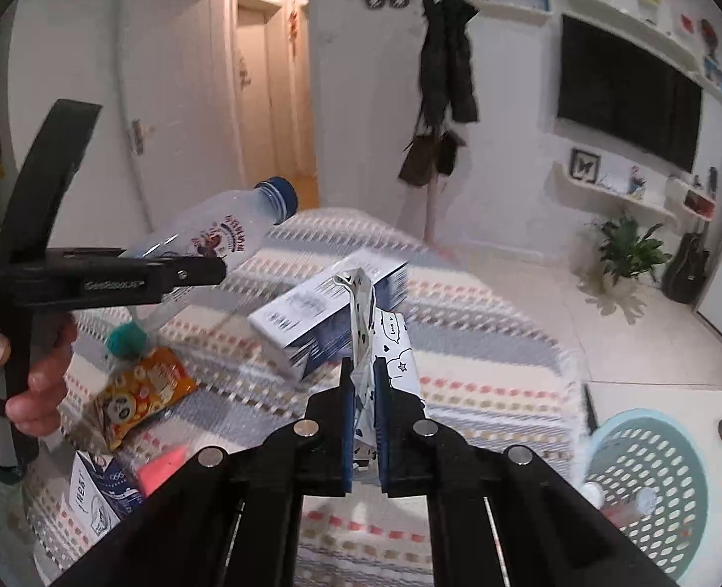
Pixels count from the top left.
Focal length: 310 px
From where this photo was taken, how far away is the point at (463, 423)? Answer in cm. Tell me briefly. Looks like 20 centimeters.
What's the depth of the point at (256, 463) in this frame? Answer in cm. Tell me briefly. 6 centimeters from the camera.
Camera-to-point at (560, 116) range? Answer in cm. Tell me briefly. Looks like 112 centimeters.
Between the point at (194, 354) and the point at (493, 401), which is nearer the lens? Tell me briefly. the point at (493, 401)
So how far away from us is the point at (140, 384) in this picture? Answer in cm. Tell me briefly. Somewhere near 22 centimeters.
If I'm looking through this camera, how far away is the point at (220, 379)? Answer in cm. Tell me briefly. It's about 24 centimeters away.
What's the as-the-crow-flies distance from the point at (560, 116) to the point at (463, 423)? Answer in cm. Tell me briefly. The distance is about 165 centimeters.
